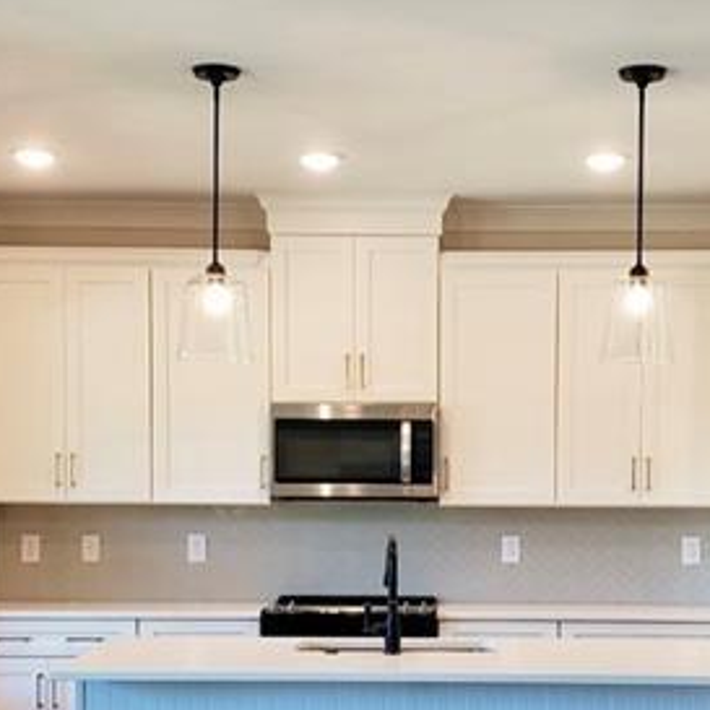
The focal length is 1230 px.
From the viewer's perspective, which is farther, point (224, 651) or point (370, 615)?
point (370, 615)

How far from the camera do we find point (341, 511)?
5.84 m

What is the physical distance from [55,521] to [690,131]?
338 cm

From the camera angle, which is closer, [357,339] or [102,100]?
[102,100]

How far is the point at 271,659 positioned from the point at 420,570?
209 cm

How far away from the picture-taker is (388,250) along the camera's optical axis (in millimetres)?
5621

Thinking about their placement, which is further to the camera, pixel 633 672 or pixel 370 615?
pixel 370 615

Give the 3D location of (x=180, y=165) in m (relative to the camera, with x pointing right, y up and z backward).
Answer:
(-0.71, 0.76, -5.24)

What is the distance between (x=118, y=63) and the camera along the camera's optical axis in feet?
13.1

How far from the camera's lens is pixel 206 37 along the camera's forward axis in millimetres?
3732

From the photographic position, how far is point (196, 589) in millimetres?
5866

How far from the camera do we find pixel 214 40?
12.3ft

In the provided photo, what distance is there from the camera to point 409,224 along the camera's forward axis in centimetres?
562

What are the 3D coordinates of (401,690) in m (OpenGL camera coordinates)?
(0.14, -1.05, -3.75)

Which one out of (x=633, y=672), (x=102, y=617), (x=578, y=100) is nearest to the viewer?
(x=633, y=672)

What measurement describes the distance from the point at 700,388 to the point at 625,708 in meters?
2.17

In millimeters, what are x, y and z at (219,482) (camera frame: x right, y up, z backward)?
(-614, -585, -5625)

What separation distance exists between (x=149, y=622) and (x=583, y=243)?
2.66m

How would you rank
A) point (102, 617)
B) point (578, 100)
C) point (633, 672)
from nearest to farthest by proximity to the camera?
point (633, 672), point (578, 100), point (102, 617)

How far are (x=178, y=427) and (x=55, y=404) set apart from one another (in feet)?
1.84

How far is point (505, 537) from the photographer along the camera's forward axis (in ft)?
19.0

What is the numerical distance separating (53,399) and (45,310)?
400 millimetres

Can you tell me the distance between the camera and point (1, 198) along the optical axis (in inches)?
235
